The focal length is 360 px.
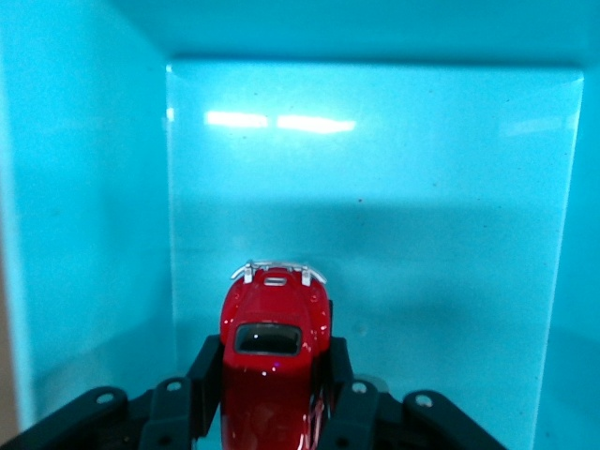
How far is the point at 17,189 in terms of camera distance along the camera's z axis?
0.349 feet

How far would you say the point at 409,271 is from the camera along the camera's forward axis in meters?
0.204

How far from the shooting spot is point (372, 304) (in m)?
0.208

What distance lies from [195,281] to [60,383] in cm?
8.7

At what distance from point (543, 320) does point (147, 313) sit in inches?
8.59

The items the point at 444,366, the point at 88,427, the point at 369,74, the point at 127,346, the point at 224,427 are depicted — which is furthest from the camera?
the point at 444,366

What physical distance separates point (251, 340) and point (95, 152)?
3.69 inches

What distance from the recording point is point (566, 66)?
17.9cm

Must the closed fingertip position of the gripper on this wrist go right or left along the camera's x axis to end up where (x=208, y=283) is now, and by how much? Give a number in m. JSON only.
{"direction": "left", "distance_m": 0.043}

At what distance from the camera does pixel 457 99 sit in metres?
0.189

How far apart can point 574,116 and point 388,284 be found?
0.131 metres

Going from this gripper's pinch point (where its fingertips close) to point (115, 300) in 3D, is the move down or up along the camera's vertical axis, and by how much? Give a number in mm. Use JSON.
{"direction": "up", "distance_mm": 28}

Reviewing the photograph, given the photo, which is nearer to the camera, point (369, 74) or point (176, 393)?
point (176, 393)

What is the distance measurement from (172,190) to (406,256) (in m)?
0.135

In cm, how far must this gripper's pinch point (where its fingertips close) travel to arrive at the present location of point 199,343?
7.1

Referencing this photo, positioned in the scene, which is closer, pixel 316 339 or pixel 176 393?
pixel 176 393

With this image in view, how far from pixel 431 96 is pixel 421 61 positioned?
1.8 cm

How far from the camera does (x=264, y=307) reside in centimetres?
13.7

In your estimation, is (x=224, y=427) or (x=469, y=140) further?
(x=469, y=140)

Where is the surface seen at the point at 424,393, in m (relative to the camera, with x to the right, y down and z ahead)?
(0.037, 0.050, 0.109)

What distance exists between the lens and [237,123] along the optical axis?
0.638 feet

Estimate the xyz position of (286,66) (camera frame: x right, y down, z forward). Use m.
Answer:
(-0.008, -0.084, 0.189)

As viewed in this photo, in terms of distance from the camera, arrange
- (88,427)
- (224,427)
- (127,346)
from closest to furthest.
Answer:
(88,427) → (224,427) → (127,346)

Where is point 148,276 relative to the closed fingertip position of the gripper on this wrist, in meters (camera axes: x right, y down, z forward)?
(-0.067, -0.035, 0.020)

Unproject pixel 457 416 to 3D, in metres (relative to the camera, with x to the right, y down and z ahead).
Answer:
(0.043, 0.053, 0.100)

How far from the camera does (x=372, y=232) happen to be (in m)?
0.202

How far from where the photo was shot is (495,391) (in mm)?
214
